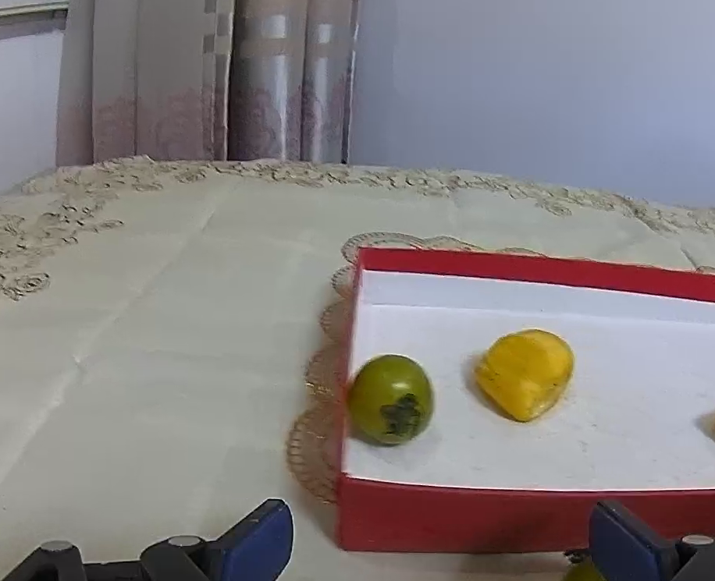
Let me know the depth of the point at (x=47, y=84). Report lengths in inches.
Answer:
32.4 inches
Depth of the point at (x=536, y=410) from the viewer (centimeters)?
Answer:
23.9 centimeters
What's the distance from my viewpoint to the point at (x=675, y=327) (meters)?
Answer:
0.333 meters
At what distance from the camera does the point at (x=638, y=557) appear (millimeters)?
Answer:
91 millimeters
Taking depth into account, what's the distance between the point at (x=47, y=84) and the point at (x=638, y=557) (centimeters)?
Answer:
100.8 centimeters
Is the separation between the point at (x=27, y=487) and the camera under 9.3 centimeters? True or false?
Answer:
false
